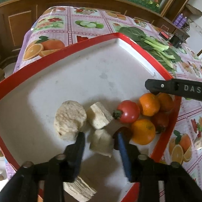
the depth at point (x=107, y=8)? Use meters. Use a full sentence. Point (x=107, y=8) sits 0.838 m from the camera.
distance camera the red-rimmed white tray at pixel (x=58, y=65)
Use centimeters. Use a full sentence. From the lens, the red-rimmed white tray at pixel (x=58, y=65) is about 16.5 cm away.
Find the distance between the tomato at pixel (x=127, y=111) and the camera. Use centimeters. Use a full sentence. The estimated depth of the tomato at pixel (x=127, y=111) from the camera is 13.9 cm.
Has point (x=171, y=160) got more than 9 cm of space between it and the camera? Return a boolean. true
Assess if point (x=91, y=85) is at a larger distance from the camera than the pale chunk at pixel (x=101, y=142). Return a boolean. true
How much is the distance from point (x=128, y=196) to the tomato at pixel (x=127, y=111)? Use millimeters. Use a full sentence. A string stretched from point (x=128, y=196) to the tomato at pixel (x=127, y=111) would measure 106 mm.
